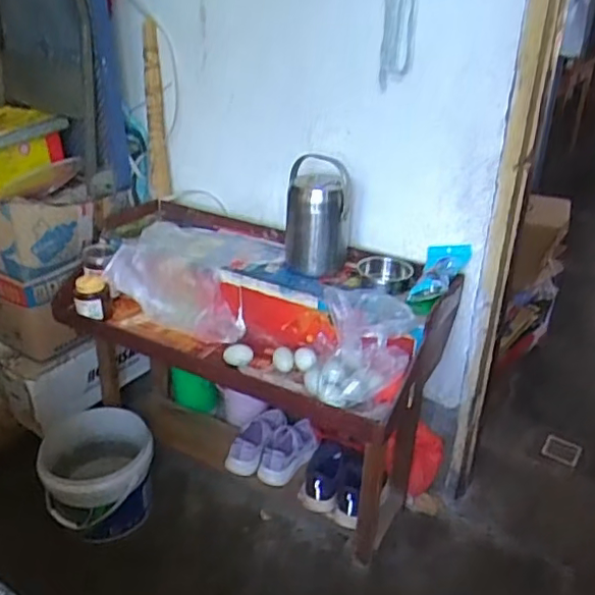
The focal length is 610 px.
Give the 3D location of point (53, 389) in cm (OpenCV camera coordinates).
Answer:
(-63.8, 24.1, 160.1)

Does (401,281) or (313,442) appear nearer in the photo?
(401,281)

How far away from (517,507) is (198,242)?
3.416 feet

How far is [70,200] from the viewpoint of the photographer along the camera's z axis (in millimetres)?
1665

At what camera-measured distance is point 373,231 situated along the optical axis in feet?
4.60

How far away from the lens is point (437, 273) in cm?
126.9

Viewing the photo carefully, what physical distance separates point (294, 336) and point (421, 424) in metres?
0.39

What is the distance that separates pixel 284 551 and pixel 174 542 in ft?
0.87

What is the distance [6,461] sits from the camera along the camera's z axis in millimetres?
1566

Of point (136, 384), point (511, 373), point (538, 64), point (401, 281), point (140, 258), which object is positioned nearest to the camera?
point (538, 64)

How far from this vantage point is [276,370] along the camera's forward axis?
1255 mm

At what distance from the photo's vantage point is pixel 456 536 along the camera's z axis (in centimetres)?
151.8

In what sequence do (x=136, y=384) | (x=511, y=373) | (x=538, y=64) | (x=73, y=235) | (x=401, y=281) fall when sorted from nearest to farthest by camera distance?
(x=538, y=64) < (x=401, y=281) < (x=73, y=235) < (x=136, y=384) < (x=511, y=373)

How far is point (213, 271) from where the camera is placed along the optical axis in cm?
137.1

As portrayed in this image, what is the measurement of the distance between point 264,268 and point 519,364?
1.06 meters

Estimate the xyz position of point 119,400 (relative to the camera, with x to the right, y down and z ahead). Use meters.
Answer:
(-0.517, 0.301, 1.779)

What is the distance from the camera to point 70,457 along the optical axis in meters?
1.53

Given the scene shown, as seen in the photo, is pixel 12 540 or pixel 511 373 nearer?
pixel 12 540

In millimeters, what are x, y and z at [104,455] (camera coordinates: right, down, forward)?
(-495, 407, 1571)

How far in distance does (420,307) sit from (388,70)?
470 mm

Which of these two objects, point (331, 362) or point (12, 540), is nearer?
point (331, 362)

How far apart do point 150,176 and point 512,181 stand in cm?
96.3

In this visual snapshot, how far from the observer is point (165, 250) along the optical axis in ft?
4.74
